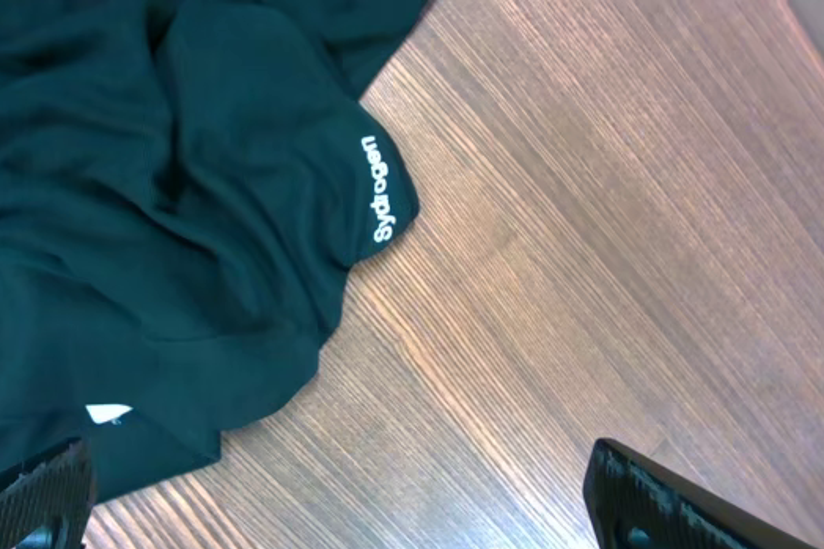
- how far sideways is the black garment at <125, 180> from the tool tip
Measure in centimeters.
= 9.0 left
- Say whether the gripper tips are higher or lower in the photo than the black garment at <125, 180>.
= lower
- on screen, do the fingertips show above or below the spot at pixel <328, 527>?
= above
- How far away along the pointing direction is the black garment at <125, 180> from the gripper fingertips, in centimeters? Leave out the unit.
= 13.6
